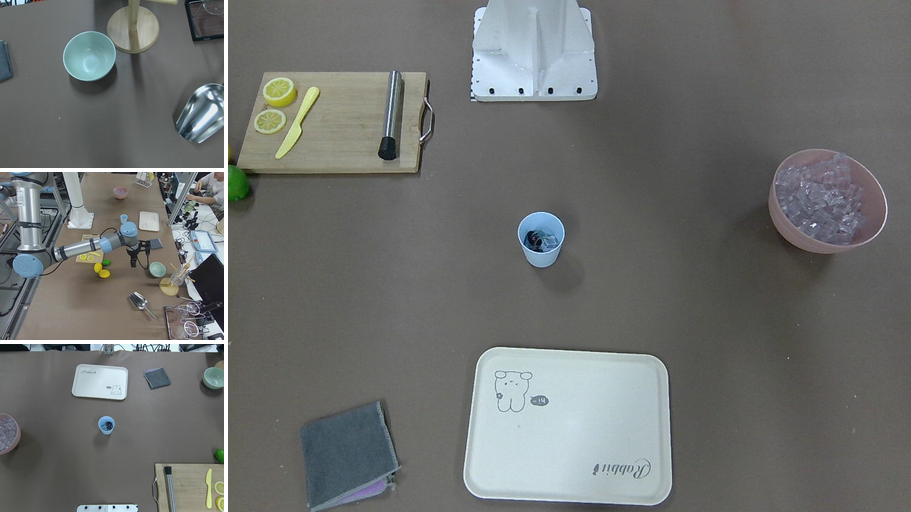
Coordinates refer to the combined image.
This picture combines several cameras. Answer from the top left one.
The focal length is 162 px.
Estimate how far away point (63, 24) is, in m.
0.50
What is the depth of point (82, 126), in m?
0.42
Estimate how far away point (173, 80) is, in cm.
43.0
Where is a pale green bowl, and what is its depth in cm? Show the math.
Pixel: (89, 56)
Endpoints: (63, 56), (115, 56)
Span in the image = 115 - 63 = 52 px
Actual span: about 13.4 cm
Depth = focal length * actual span / span in the image = 162 * 13.4 / 52 = 41.7 cm
